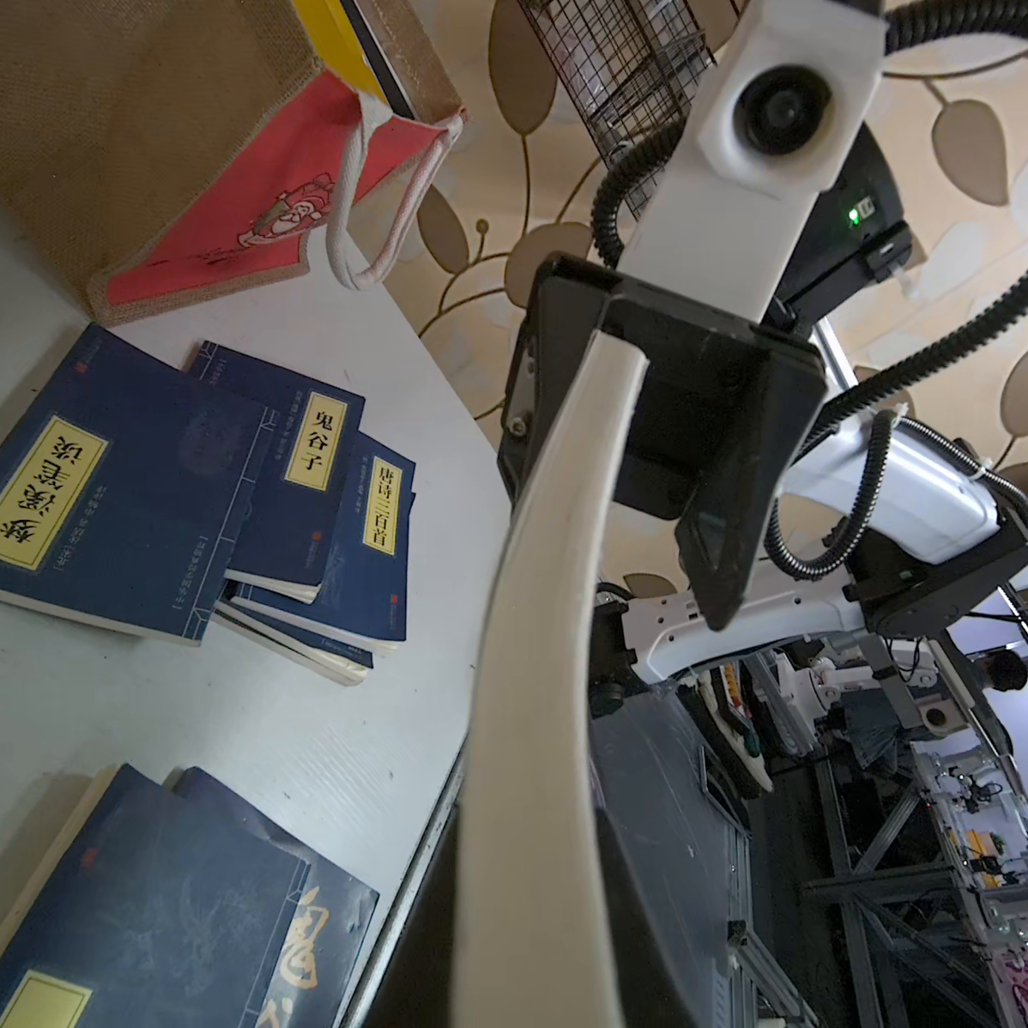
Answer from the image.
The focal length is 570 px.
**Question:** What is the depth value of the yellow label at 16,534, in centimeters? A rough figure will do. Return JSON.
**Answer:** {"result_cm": 30}

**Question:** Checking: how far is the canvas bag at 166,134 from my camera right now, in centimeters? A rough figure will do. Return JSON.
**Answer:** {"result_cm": 34}

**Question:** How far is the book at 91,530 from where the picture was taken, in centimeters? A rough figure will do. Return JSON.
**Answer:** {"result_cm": 33}

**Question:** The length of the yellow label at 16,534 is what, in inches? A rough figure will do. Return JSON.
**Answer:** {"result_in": 3}

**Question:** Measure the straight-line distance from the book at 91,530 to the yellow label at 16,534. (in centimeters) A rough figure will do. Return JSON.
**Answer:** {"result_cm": 3}

